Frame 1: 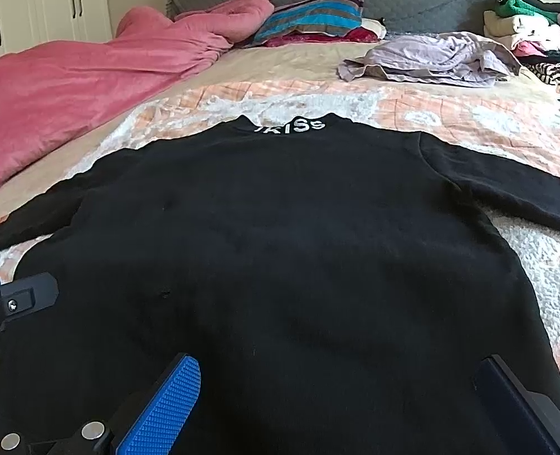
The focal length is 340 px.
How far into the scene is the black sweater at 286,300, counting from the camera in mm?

about 197 millimeters

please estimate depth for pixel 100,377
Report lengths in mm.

about 184 millimeters

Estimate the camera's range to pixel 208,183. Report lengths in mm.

about 334 millimeters

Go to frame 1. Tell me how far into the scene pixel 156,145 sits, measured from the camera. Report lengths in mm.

about 452 millimeters

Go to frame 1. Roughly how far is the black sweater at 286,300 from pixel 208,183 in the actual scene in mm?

about 178 millimeters

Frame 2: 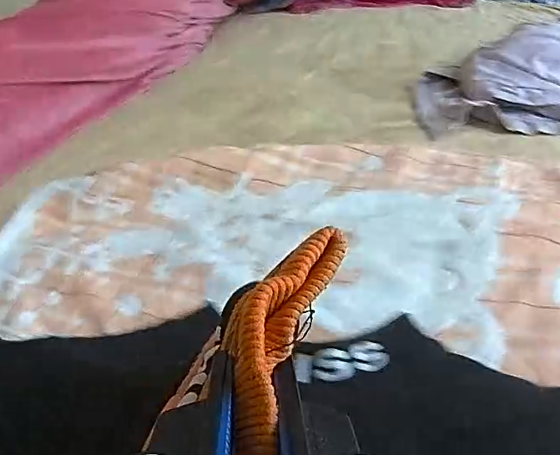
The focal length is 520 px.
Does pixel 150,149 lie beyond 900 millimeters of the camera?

no

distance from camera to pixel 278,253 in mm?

about 427 millimeters

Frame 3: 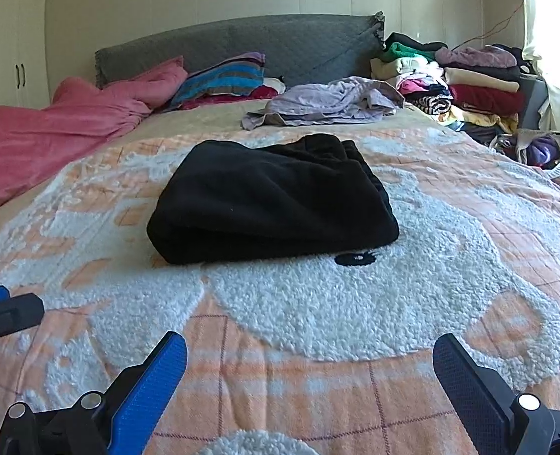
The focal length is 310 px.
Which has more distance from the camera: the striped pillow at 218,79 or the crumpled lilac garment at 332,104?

the striped pillow

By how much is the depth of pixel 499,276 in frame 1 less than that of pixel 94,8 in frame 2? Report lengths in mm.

844 millimeters

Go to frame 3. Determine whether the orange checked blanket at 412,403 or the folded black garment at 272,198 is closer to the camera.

the orange checked blanket

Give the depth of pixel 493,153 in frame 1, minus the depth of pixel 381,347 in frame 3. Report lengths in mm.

215 millimeters

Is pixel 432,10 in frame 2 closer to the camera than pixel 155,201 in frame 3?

no

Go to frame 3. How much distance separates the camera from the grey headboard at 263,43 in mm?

about 1856 millimeters

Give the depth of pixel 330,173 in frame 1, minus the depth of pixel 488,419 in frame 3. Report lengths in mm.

284 millimeters

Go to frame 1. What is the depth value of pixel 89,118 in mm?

about 765 millimeters

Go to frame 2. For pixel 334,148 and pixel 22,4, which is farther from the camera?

pixel 22,4

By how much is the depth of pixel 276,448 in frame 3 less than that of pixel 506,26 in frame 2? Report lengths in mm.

983 millimeters

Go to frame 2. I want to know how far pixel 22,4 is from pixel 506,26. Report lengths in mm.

about 2412 millimeters

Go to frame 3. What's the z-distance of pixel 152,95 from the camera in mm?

about 1536 millimeters

